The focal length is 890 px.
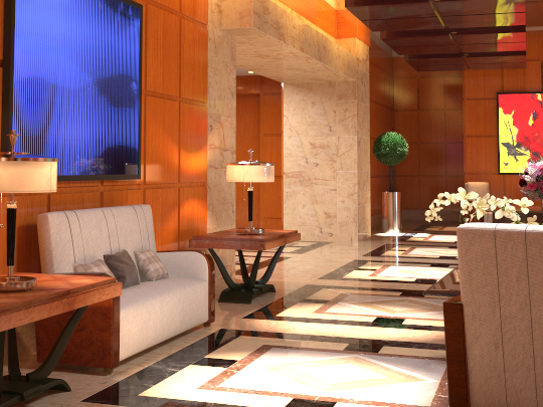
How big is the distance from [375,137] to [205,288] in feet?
42.4

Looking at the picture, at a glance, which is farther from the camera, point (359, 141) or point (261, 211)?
point (261, 211)

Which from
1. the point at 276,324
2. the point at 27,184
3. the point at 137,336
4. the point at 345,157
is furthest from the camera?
the point at 345,157

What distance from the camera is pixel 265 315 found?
7647 millimetres

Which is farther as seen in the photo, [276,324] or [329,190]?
[329,190]

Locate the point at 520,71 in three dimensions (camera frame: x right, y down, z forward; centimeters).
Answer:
(527, -281, 1914)

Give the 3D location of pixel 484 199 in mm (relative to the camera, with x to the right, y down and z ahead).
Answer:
(1342, -34, 5796)

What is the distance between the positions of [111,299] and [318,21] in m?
9.50

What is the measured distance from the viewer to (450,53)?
16.6 m

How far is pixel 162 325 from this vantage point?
602 cm

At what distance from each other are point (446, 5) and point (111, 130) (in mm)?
5920

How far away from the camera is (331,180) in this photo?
15.5 meters

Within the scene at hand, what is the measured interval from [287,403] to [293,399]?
87mm

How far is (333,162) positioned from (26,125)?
1027 cm

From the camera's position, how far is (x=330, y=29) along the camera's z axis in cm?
1489

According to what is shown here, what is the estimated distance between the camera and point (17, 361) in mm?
4864

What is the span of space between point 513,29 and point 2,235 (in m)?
10.0

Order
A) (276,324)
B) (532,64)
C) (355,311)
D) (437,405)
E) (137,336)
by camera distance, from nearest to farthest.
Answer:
(437,405)
(137,336)
(276,324)
(355,311)
(532,64)

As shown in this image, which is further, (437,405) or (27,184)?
(437,405)

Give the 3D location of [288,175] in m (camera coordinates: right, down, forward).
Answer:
(0.29, -0.50, 15.72)

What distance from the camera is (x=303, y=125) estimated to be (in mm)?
15618

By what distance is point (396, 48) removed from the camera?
15218 millimetres

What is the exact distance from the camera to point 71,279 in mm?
4935
